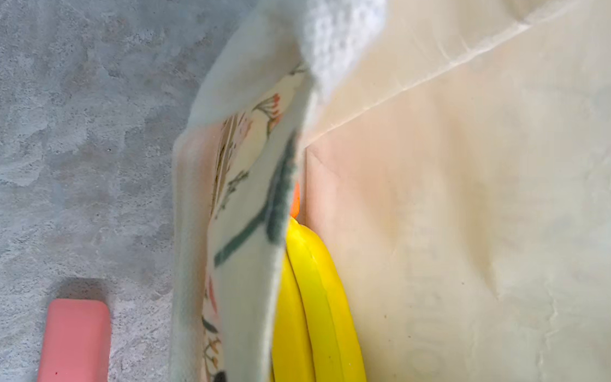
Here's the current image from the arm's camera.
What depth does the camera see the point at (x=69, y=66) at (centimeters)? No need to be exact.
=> 32 centimeters, roughly.
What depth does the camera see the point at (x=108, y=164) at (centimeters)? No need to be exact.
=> 31 centimeters, roughly.
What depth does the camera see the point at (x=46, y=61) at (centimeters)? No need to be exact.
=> 31 centimeters, roughly.
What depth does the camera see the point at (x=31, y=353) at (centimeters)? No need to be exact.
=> 26 centimeters, roughly.
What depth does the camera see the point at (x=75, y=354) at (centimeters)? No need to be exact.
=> 25 centimeters, roughly.
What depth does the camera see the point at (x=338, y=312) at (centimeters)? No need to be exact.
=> 29 centimeters, roughly.
